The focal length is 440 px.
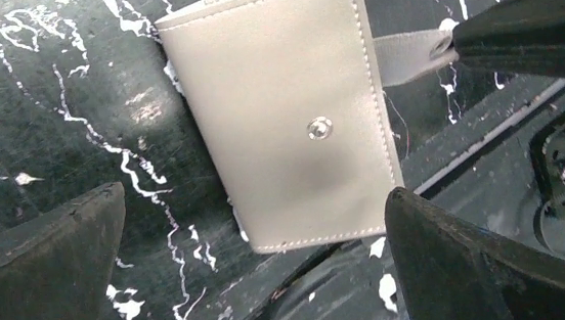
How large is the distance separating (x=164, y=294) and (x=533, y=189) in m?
0.251

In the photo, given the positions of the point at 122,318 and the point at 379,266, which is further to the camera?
the point at 379,266

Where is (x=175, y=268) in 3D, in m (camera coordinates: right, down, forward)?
(-0.049, 0.049, 0.199)

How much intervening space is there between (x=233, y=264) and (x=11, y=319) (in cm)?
13.5

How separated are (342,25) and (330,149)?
4.7 centimetres

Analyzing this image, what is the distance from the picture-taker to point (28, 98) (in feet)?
0.506

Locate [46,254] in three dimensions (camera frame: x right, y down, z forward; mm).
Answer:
(-52, 21, 96)

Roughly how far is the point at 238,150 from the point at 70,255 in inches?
3.18

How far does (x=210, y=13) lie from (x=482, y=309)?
11.9cm

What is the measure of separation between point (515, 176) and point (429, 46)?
0.597 feet

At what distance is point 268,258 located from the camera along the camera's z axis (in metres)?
0.221

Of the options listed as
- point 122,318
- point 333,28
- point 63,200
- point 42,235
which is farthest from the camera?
point 122,318

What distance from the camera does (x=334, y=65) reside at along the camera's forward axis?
155 mm

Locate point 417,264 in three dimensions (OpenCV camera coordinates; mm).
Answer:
(37, 29, 126)

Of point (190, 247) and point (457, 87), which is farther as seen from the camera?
point (457, 87)

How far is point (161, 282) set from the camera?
0.649ft

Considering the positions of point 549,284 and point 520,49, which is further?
point 520,49

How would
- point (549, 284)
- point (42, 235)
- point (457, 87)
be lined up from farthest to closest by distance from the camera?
1. point (457, 87)
2. point (42, 235)
3. point (549, 284)

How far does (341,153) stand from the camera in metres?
0.171

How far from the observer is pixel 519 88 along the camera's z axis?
0.272m

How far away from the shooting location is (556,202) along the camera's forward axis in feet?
1.006

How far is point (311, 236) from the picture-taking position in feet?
0.614

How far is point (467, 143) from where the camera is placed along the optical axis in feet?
0.872
